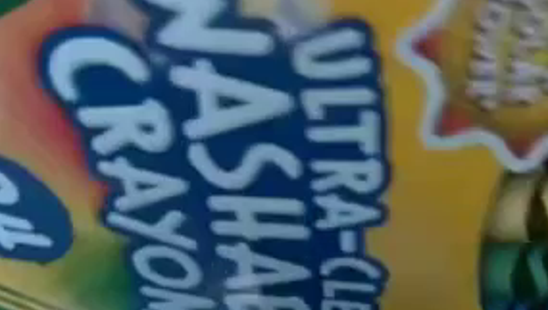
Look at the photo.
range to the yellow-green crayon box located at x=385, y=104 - 2 inches
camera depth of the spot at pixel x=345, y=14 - 2 inches
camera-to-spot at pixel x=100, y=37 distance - 2 inches
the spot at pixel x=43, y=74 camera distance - 2 inches
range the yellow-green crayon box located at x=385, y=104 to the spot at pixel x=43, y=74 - 1 inch
